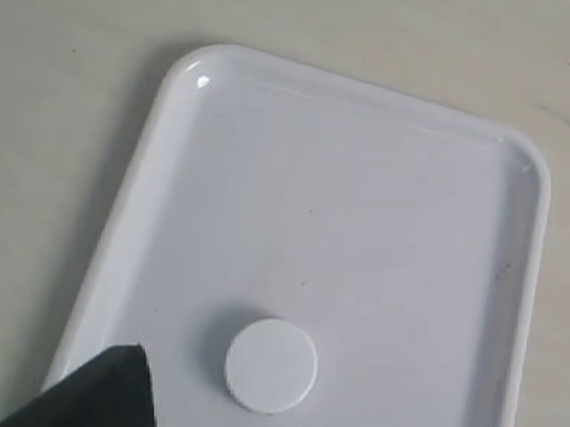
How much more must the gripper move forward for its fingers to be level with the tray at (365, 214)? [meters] 0.222m
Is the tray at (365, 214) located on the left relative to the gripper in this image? yep
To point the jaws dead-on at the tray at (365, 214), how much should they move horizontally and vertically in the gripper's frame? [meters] left by 0.011m and down by 0.058m
